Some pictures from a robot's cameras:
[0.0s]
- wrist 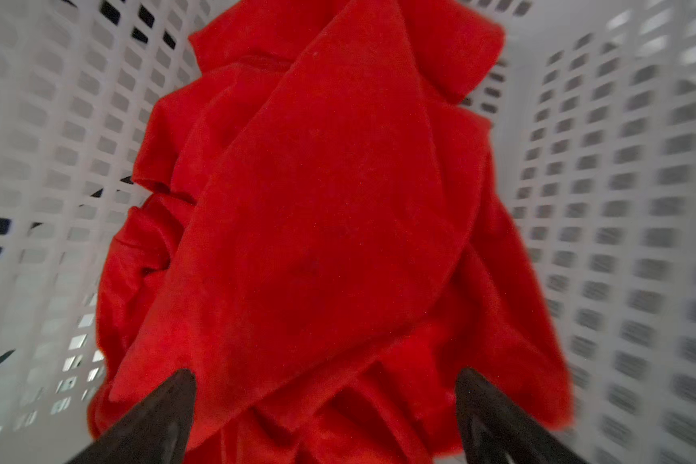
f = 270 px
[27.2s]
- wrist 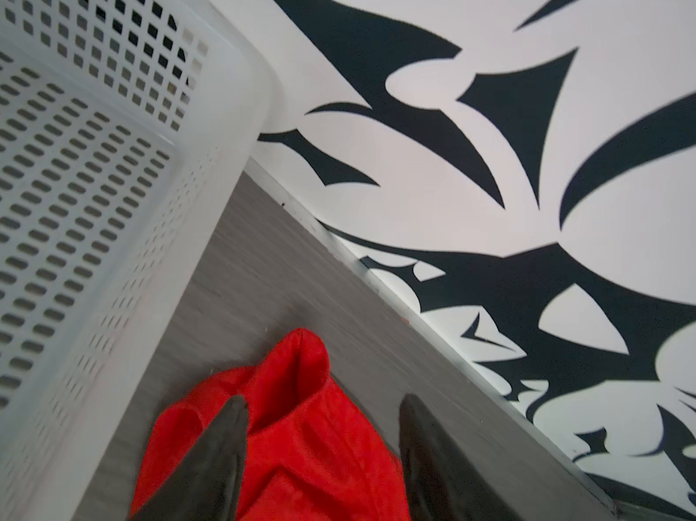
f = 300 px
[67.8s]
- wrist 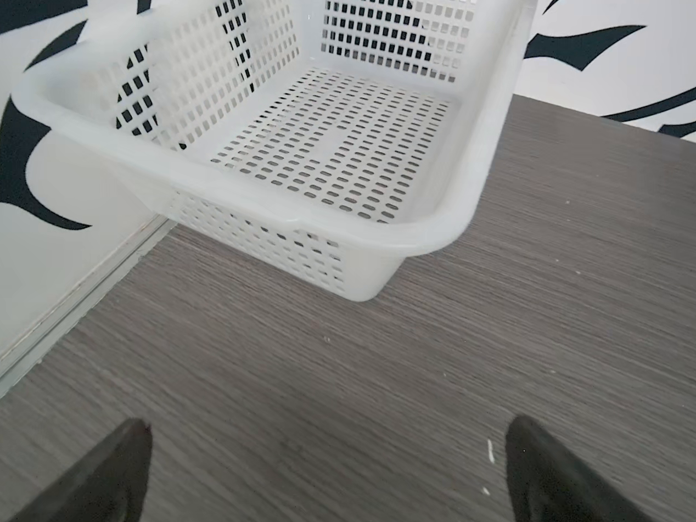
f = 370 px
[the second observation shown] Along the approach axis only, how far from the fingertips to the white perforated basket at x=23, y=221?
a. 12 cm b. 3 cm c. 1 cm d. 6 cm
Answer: a. 12 cm
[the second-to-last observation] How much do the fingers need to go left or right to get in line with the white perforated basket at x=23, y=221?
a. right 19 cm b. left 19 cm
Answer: b. left 19 cm
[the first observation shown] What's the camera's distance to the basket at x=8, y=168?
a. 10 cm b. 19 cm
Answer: a. 10 cm
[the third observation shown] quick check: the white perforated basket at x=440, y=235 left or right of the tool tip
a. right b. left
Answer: a. right
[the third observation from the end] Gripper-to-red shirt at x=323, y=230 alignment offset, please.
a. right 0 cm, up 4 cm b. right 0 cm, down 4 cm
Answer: a. right 0 cm, up 4 cm
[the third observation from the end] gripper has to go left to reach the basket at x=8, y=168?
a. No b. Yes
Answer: b. Yes
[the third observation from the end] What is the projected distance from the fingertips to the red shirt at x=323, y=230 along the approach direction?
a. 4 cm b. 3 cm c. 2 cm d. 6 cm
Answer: a. 4 cm
